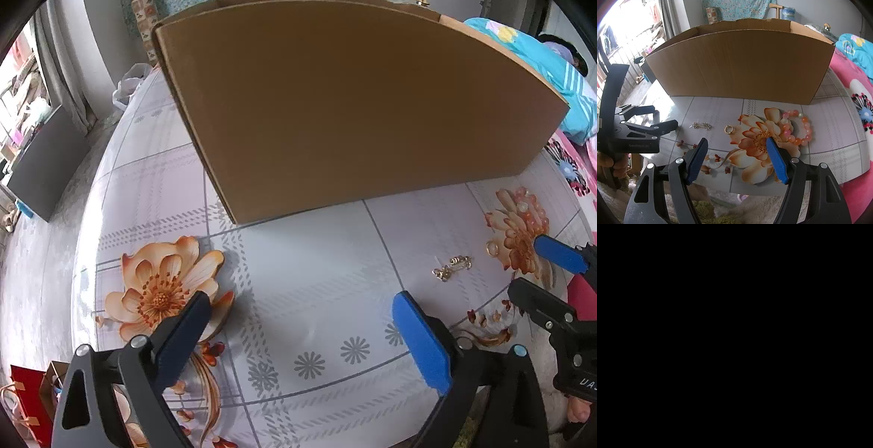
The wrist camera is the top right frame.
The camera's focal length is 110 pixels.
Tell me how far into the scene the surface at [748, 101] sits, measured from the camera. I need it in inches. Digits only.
6.7
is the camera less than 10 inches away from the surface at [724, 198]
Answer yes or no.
No.
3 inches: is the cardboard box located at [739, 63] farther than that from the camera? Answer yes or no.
Yes.
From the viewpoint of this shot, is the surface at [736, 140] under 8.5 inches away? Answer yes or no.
Yes.
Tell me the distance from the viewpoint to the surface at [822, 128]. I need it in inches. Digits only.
4.8
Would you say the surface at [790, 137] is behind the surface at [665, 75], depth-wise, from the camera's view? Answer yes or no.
No.
